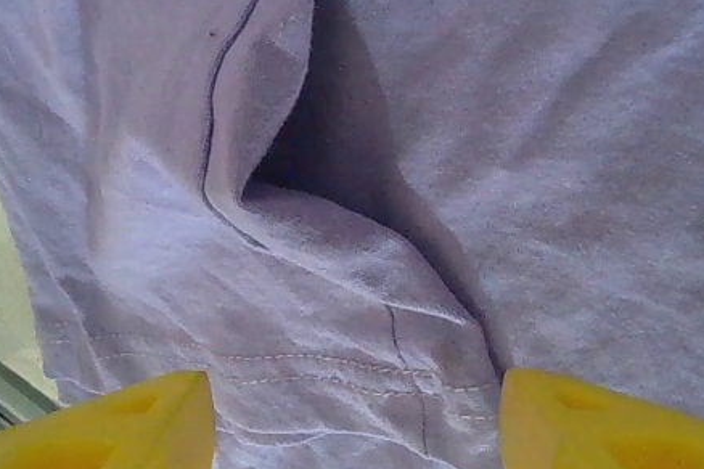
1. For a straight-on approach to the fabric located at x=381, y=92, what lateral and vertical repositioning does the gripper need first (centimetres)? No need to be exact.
Right 1 centimetre; up 3 centimetres
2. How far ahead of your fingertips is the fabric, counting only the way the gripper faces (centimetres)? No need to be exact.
Approximately 4 centimetres
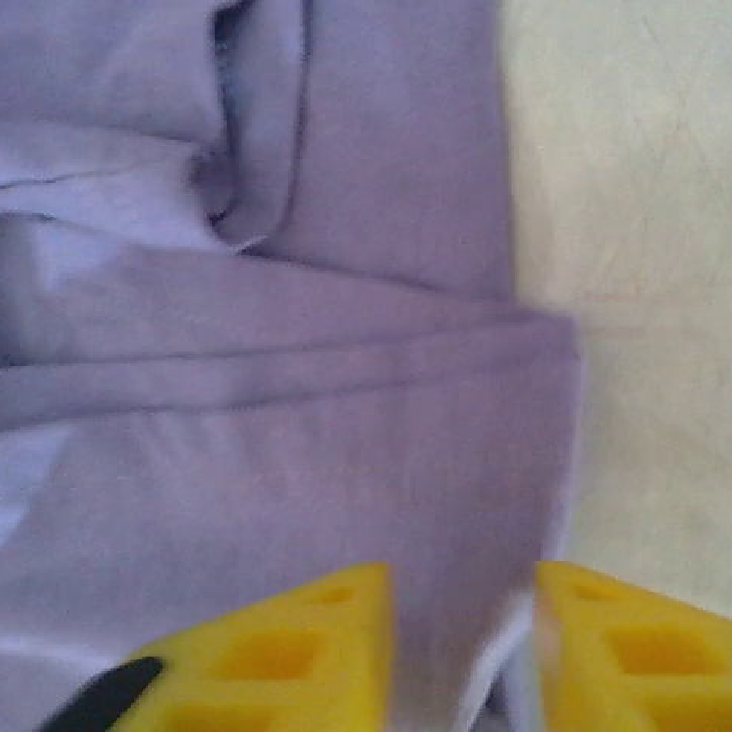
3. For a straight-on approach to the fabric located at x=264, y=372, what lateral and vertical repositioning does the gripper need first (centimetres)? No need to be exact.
Left 4 centimetres; up 1 centimetre
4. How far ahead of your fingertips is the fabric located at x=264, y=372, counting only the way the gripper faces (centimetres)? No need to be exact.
Approximately 5 centimetres
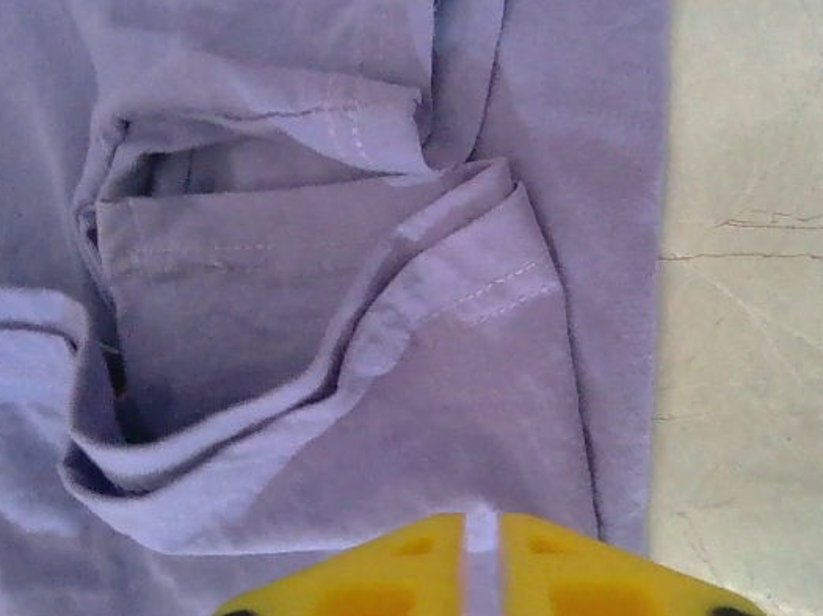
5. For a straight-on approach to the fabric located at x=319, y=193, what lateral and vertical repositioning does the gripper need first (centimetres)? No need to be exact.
Left 4 centimetres; up 3 centimetres
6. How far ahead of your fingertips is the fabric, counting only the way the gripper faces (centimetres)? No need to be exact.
Approximately 9 centimetres
